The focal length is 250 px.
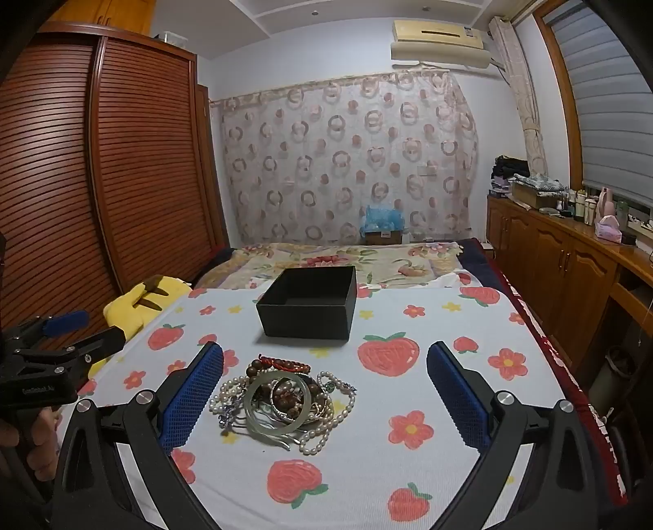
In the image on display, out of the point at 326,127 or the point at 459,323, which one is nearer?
the point at 459,323

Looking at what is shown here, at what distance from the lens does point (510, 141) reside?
1547 millimetres

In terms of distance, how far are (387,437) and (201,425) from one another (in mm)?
199

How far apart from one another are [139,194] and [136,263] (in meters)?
0.31

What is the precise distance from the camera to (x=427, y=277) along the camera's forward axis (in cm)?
108.6

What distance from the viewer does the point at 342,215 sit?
7.230ft

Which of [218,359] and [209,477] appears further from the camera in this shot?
[209,477]

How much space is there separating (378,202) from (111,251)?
198.7 cm

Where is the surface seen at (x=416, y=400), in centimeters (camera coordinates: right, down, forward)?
(9.6, 13.3, 22.9)

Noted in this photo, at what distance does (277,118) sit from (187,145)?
110.4 centimetres

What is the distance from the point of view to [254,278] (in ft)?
3.96

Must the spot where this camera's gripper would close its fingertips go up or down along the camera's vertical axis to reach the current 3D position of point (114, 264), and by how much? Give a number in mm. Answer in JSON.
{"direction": "up", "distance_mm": 77}

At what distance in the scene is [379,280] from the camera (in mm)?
1124

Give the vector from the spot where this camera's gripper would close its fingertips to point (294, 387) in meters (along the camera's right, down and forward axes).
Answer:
(-0.033, 0.080, 0.111)

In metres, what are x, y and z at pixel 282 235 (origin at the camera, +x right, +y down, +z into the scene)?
(-0.410, -0.379, 2.378)

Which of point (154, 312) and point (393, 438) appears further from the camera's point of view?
point (154, 312)

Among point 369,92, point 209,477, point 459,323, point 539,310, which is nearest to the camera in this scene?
point 209,477

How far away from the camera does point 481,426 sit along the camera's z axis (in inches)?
2.18

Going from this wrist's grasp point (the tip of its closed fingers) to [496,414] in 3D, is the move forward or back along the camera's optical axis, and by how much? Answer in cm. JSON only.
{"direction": "back", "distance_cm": 7.4}

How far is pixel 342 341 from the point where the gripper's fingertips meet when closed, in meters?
0.22

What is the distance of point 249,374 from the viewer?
0.890 ft

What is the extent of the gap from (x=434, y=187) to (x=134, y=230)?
2.13m

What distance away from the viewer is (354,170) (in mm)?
2024

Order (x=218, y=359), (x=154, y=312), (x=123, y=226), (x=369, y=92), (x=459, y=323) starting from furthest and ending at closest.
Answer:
(x=369, y=92) > (x=123, y=226) > (x=154, y=312) > (x=459, y=323) > (x=218, y=359)

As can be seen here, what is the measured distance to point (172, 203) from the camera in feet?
3.45

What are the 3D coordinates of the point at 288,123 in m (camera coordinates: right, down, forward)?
(-0.324, -1.348, 1.922)

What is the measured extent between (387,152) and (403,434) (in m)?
2.13
